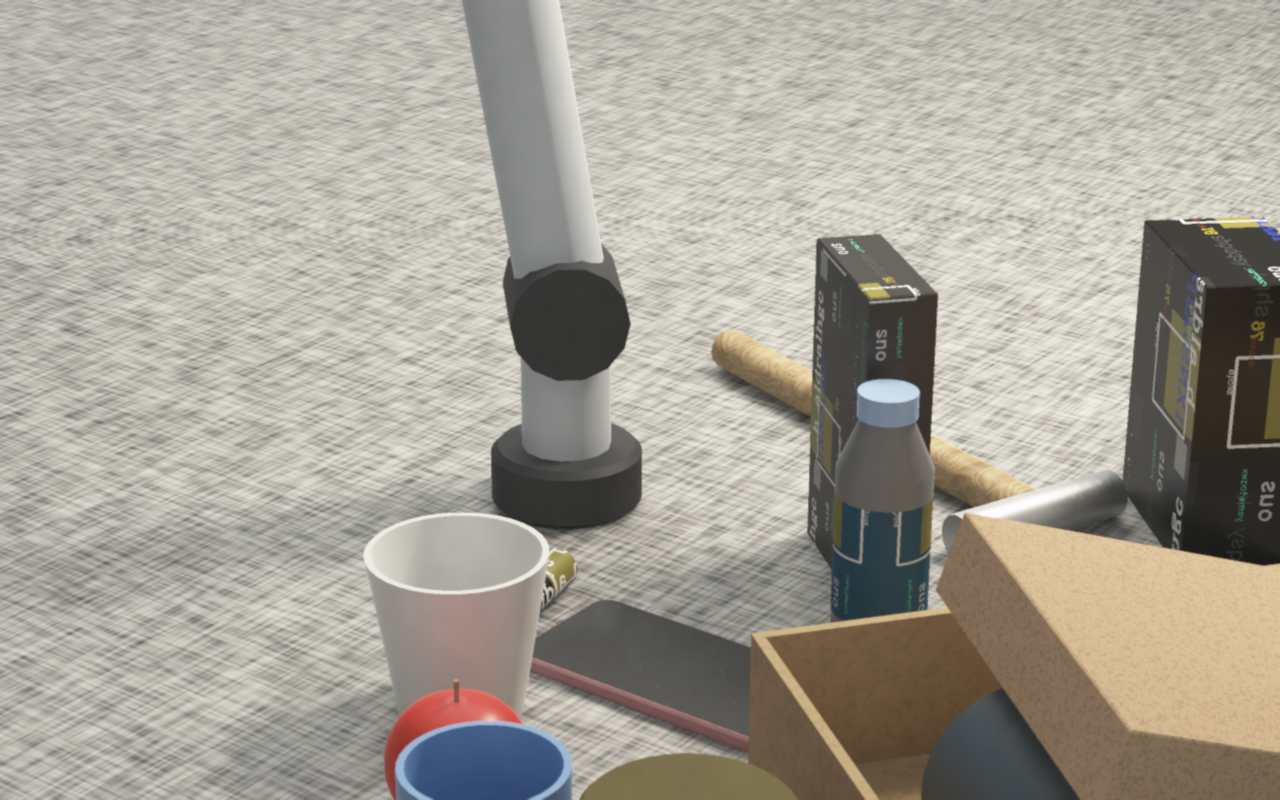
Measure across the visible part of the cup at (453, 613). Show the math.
Real size ≈ 7.5 cm
Edges: (376, 613), (538, 615)
Size in pixels = √((538 - 376)² + (615 - 613)²) = 162 px
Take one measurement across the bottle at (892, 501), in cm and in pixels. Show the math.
Real size ≈ 4.8 cm
Edges: (834, 499), (932, 504)
Size in pixels = √((932 - 834)² + (504 - 499)²) = 98 px
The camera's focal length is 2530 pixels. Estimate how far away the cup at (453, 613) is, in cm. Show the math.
Distance = focal length · real size / size in pixels = 2530 · 7.5 / 162 = 117.1 cm
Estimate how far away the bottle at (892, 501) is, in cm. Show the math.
Distance = focal length · real size / size in pixels = 2530 · 4.8 / 98 = 123.9 cm
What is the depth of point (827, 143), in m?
2.074
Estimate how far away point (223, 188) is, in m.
1.958
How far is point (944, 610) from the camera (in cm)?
114.4
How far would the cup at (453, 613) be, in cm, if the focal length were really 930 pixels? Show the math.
Distance = focal length · real size / size in pixels = 930 · 7.5 / 162 = 43.1 cm
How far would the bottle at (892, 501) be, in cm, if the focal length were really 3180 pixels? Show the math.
Distance = focal length · real size / size in pixels = 3180 · 4.8 / 98 = 155.8 cm
